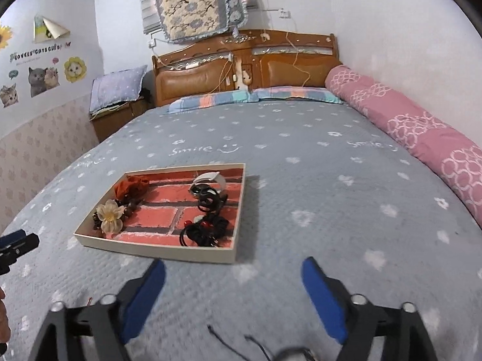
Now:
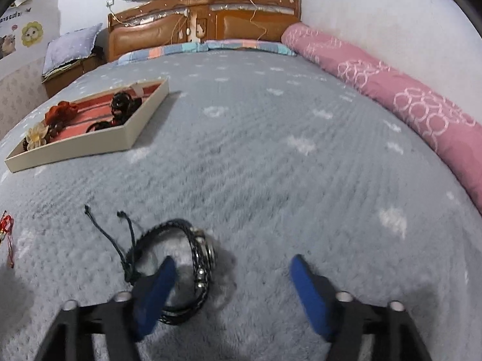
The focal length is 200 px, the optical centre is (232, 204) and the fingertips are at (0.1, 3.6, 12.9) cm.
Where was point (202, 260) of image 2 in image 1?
out of view
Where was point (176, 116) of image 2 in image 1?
[267, 221]
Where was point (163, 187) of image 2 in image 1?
[280, 315]
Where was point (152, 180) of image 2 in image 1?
[268, 307]
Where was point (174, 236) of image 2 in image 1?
[294, 354]
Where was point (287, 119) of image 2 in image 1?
[364, 226]
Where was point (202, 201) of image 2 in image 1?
[311, 327]
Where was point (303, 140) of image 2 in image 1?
[376, 252]
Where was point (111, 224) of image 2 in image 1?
[239, 344]
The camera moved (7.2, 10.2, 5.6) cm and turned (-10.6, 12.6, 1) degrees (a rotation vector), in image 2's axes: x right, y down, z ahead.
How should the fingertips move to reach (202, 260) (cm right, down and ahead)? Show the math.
Same point in image 1: out of view, so can't triangulate
Estimated depth ≈ 11.1 cm
Right of the camera ≈ -1.7 cm
Down from the camera ≈ 3.3 cm
From the fingertips = (right, down, depth) - fingertips = (-1.7, 3.3, 11.1) - (0.1, 3.6, 12.9) = (-1.8, -0.3, -1.8) cm
Would the fingertips close on that exact spot? yes
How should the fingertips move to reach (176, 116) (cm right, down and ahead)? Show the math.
Same point in image 1: (267, 221)
Lens distortion: too large to triangulate
Estimated depth ≈ 27.7 cm
Right of the camera ≈ -8.6 cm
Down from the camera ≈ -13.4 cm
From the fingertips = (right, down, depth) - fingertips = (-8.6, -13.4, 27.7) - (0.1, 3.6, 12.9) = (-8.7, -17.0, 14.8) cm
Would the fingertips close on that exact spot? no
